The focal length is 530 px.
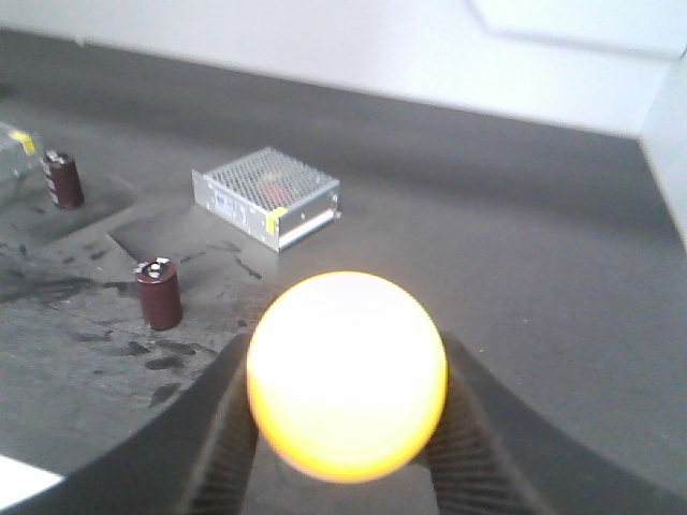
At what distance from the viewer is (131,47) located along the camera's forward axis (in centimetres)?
98.3

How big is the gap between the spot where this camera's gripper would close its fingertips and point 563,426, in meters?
0.321

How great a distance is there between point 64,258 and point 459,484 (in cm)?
48.0

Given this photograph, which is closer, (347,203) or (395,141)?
(347,203)

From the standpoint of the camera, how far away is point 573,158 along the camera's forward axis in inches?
29.77

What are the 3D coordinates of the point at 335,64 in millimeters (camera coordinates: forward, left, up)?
(898, 13, 295)

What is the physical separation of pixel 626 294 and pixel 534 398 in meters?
0.183

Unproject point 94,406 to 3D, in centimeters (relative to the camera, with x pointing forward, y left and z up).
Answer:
(36.3, 16.8, -11.3)

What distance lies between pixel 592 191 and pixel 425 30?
354 mm

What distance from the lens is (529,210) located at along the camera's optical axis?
2.059ft

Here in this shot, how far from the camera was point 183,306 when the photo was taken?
17.65 inches

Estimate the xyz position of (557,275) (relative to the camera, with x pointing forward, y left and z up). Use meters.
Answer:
(0.529, -0.212, -0.035)

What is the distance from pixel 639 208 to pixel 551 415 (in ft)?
1.237

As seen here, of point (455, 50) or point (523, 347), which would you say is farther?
point (455, 50)

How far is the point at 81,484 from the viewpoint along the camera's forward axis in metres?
0.065

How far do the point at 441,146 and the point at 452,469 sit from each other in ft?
2.257

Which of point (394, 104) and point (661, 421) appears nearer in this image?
point (661, 421)

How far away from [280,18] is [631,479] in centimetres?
91.2

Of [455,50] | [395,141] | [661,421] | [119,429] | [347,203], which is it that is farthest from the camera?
[455,50]

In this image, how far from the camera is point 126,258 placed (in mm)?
495

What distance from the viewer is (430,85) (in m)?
0.875

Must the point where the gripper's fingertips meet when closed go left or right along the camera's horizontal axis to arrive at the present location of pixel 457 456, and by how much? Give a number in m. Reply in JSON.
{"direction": "right", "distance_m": 0.020}

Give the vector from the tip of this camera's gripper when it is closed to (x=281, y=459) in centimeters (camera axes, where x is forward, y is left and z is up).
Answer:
(20.4, 3.7, -10.4)

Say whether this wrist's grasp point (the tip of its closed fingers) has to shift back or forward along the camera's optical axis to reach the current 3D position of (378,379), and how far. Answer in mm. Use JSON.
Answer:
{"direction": "back", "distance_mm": 20}

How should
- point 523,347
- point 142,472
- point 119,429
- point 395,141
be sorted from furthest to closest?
point 395,141, point 523,347, point 119,429, point 142,472

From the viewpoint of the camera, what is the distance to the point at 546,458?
0.071 m

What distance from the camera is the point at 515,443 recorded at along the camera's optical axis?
0.075 meters
